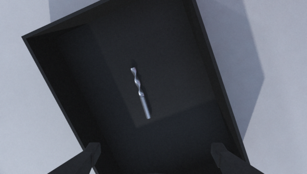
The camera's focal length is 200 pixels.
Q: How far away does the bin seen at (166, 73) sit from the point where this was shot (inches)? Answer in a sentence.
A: The camera is separated from the bin seen at (166, 73) by 9.1 inches.
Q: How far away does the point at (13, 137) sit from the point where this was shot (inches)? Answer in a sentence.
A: The camera is separated from the point at (13, 137) by 10.3 inches.
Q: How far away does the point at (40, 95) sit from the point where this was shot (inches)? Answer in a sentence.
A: The camera is separated from the point at (40, 95) by 9.7 inches.
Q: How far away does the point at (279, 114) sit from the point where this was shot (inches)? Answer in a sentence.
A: The camera is separated from the point at (279, 114) by 9.6 inches.
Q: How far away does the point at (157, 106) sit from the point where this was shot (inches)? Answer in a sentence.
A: The camera is separated from the point at (157, 106) by 9.5 inches.
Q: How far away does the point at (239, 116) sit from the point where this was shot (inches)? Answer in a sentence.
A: The camera is separated from the point at (239, 116) by 9.6 inches.
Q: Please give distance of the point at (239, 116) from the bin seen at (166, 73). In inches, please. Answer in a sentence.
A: The distance separating the point at (239, 116) and the bin seen at (166, 73) is roughly 4.2 inches.
